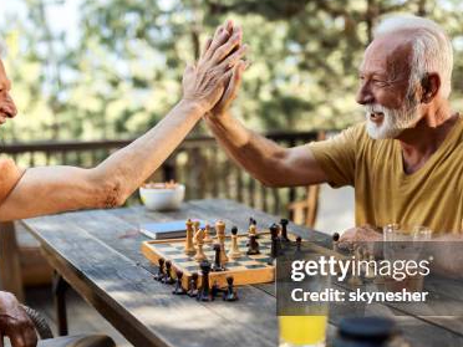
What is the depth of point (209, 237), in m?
2.039
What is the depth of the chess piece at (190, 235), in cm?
196.8
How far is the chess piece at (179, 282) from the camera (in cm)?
166.4
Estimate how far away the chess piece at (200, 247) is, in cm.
186.3
